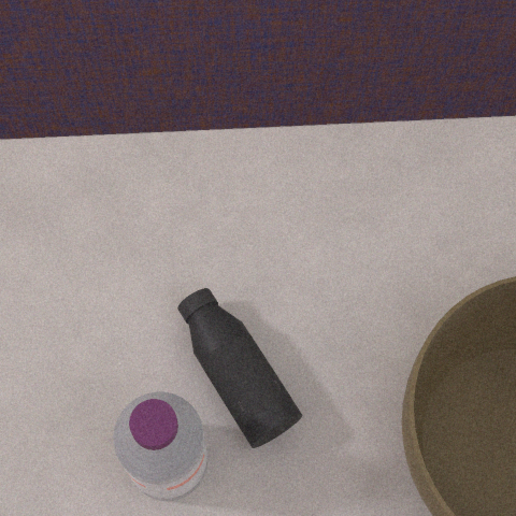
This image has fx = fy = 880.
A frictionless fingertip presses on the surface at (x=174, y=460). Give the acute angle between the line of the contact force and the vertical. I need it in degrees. 57
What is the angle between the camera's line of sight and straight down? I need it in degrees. 23
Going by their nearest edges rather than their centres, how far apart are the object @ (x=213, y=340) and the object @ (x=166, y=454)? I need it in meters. 0.027
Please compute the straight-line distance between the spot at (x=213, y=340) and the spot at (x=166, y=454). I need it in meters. 0.121
